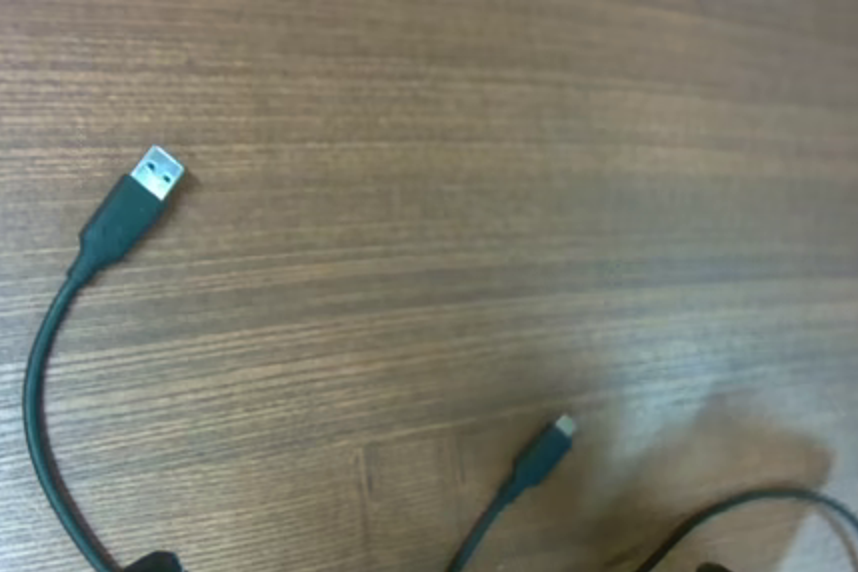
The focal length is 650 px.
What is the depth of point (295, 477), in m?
0.223
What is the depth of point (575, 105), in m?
0.285
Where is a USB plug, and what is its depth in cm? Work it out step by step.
Pixel: (135, 203)
Opposite edges: (74, 278), (171, 158)
Apparent size = sqrt((171 - 74)^2 + (278 - 158)^2) = 154 px
True size ≈ 4.9 cm
Distance from the camera = focal length * true size / apparent size = 650 * 4.9 / 154 = 20.7 cm
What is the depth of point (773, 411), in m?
0.304
